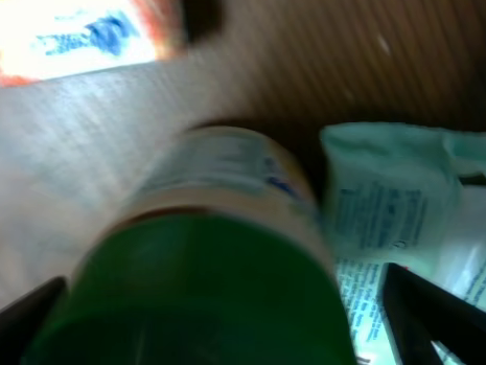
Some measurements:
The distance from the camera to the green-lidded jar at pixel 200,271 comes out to 6.0 cm.
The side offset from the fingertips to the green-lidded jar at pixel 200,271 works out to 0.3 cm to the left.
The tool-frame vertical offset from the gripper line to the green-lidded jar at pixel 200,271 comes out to 3.1 cm up.
